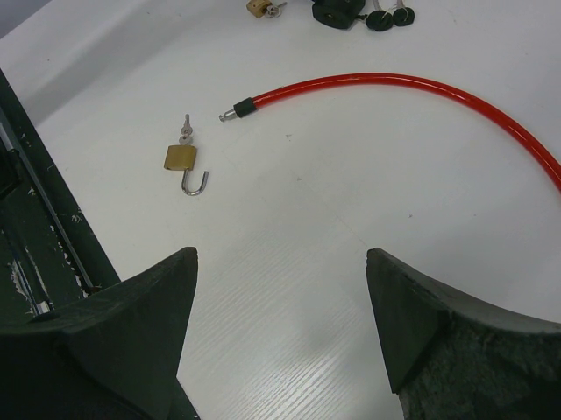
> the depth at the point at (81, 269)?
about 42.6 cm
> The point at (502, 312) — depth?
about 8.1 cm
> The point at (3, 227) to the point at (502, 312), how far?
about 58.3 cm
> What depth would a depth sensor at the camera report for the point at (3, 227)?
about 46.7 cm
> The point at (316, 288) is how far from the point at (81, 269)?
about 29.6 cm
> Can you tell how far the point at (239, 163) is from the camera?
about 42.3 cm
